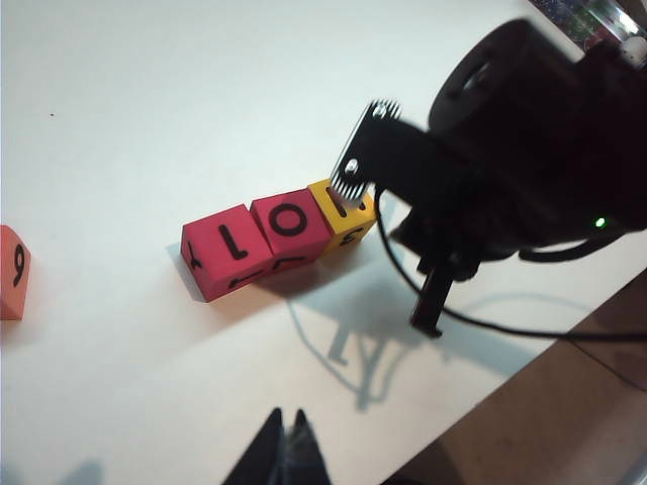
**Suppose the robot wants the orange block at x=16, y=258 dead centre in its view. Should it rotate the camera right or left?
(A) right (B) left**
B

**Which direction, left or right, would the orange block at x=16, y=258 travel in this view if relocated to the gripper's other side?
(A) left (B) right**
B

